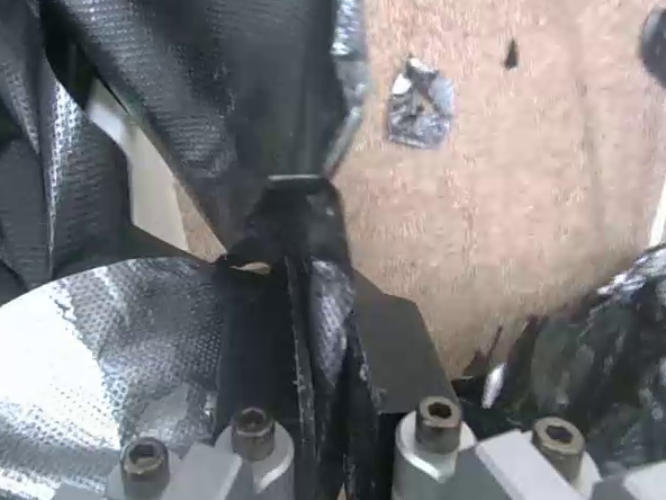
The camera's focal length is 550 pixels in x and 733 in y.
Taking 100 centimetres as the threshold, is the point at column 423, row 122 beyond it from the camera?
no
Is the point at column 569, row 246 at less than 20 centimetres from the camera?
no
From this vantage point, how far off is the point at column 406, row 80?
Approximately 46.9 centimetres.
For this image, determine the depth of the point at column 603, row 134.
About 46.2 centimetres from the camera.
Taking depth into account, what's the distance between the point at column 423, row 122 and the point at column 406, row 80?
It comes to 3.2 centimetres.
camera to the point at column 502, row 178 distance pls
Roughly 44.7 centimetres.
